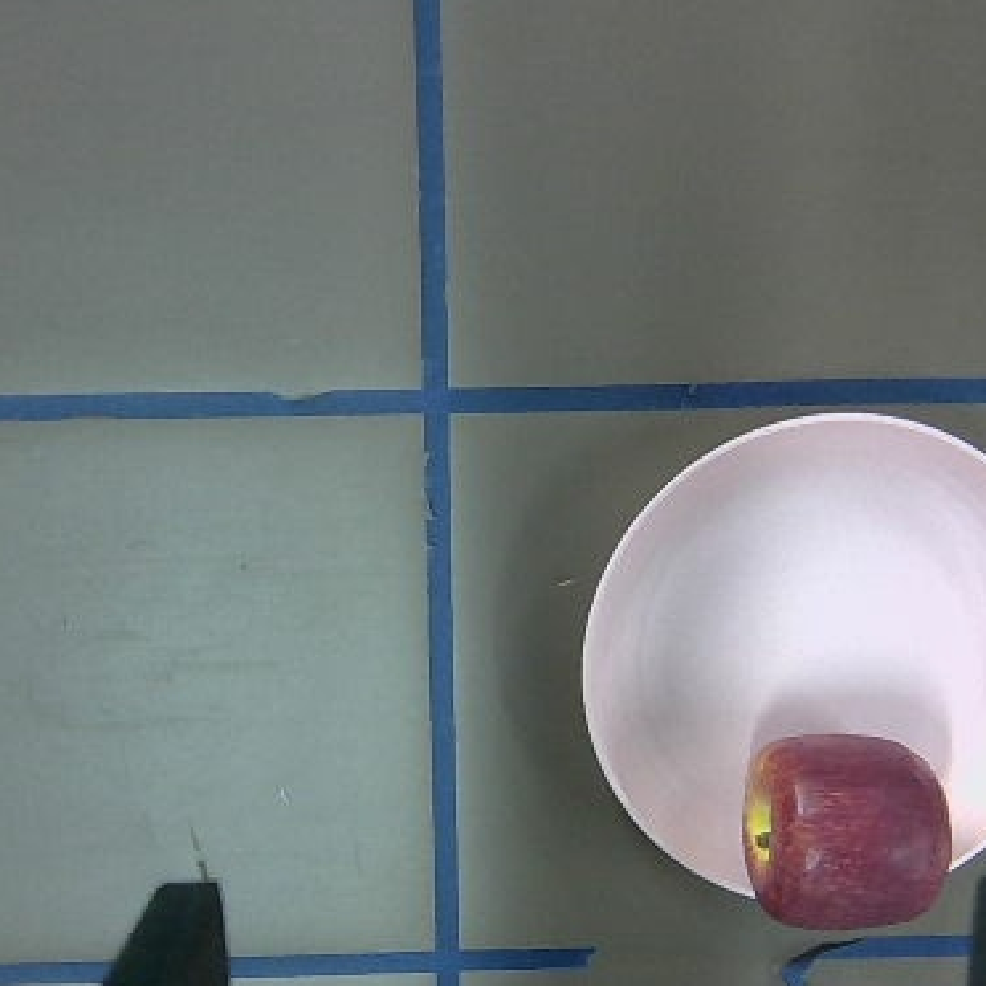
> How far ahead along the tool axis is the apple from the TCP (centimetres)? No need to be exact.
27 centimetres
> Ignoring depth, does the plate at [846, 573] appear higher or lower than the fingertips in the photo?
higher
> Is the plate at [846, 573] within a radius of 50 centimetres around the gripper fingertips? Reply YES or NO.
YES
